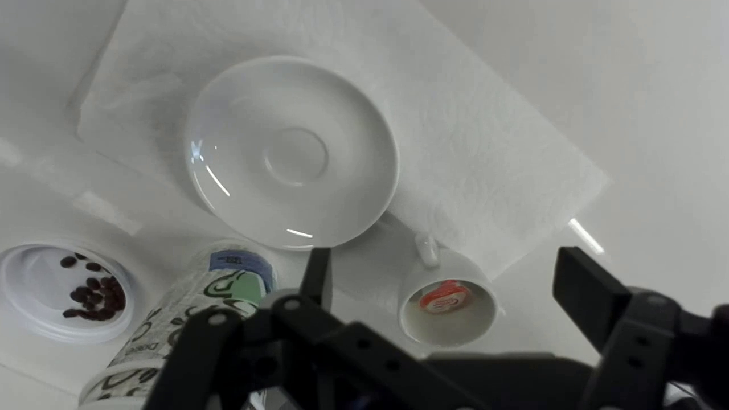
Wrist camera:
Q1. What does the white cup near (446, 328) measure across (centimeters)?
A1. around 6.0 centimeters

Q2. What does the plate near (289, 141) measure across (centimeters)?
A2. around 12.4 centimeters

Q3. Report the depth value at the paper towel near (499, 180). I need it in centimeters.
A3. around 26.2 centimeters

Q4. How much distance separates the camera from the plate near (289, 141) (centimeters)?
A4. around 24.7 centimeters

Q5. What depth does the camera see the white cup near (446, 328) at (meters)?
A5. around 0.275 meters

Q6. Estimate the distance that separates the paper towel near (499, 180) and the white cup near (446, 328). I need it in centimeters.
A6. around 10.2 centimeters

